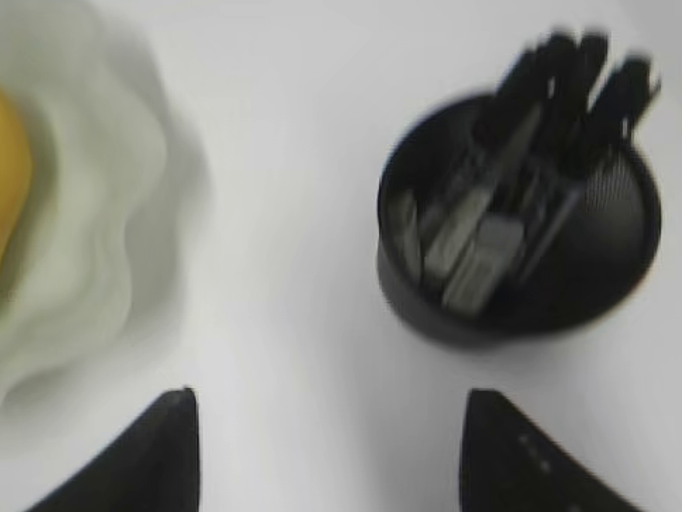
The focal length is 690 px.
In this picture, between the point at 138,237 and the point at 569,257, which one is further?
the point at 138,237

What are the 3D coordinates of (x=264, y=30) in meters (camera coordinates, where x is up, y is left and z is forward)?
(0.105, 0.036, 0.322)

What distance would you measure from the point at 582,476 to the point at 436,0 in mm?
274

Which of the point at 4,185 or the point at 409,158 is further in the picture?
the point at 4,185

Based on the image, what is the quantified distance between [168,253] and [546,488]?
0.243m

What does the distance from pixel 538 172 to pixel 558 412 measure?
133 mm

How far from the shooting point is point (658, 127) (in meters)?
0.307

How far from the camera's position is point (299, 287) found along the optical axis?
30.0 cm

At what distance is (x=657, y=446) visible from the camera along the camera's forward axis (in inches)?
11.21

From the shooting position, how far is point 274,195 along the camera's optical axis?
1.008ft

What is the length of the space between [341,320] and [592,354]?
0.104 m

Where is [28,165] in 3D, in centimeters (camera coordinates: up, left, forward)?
(4.0, 13.7, 30.0)

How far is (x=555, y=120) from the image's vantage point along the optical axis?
0.607 ft

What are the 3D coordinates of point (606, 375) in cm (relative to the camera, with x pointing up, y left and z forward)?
(-4.9, -10.8, 29.0)

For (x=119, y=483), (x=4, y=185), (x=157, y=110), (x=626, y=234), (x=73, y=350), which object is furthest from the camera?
(x=157, y=110)

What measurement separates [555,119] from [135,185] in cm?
15.9

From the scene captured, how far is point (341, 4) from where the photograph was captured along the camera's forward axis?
1.058 feet

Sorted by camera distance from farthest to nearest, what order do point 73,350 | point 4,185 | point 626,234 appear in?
point 4,185, point 73,350, point 626,234

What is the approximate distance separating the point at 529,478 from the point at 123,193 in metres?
0.212

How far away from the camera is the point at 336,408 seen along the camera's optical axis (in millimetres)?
291

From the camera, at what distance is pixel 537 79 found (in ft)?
0.597

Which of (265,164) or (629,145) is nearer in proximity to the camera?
(629,145)

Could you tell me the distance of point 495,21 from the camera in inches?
12.56
